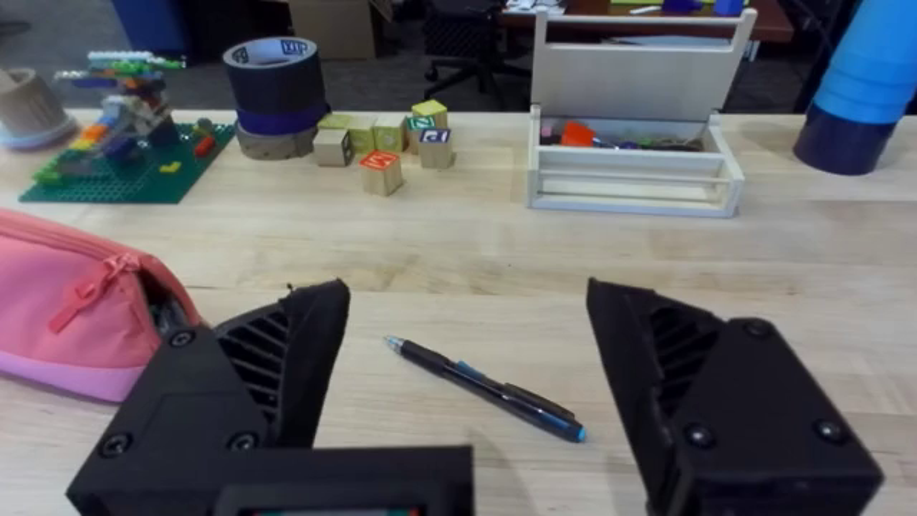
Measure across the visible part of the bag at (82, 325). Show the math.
Real size ≈ 9.5 cm
Edge pixels: (64, 388), (107, 241)
Size in pixels = sqrt((107 - 64)^2 + (388 - 241)^2) = 153 px
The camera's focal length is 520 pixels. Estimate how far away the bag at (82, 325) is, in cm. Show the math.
Depth = focal length * real size / size in pixels = 520 * 9.5 / 153 = 32.3 cm
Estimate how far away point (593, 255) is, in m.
0.430
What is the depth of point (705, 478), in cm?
9.6
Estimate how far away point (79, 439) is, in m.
0.314
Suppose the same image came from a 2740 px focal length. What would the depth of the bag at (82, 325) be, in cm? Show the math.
Depth = focal length * real size / size in pixels = 2740 * 9.5 / 153 = 170.1 cm
